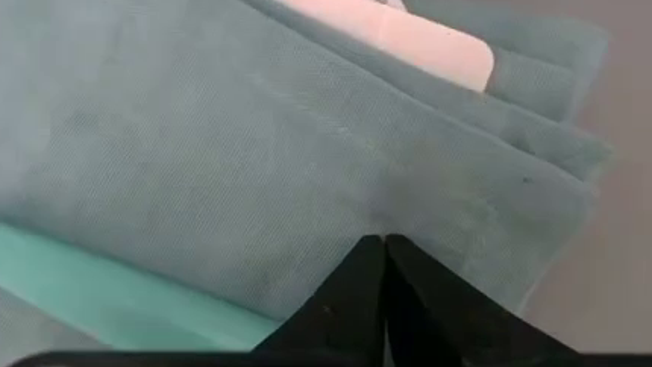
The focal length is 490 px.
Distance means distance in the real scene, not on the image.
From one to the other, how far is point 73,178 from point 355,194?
6.7cm

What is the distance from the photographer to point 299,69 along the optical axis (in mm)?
112

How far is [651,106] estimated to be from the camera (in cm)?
11.2

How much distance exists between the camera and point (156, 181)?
0.380 ft

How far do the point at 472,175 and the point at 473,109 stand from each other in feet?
0.049

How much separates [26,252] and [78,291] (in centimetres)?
1.6

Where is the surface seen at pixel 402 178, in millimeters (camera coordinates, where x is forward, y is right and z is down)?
(109, 17, -1)

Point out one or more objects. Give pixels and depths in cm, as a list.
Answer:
- folded teal napkin [159,123]: 11.6 cm

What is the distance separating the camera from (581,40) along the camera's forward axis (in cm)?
11.0

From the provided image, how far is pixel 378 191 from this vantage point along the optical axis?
110mm

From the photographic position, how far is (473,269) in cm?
10.8

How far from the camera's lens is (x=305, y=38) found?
0.368 feet

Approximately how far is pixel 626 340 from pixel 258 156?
94 mm

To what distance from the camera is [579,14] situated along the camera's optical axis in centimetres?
11.5

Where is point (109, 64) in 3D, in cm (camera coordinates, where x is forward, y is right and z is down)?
(11.8, -5.1, -2.8)
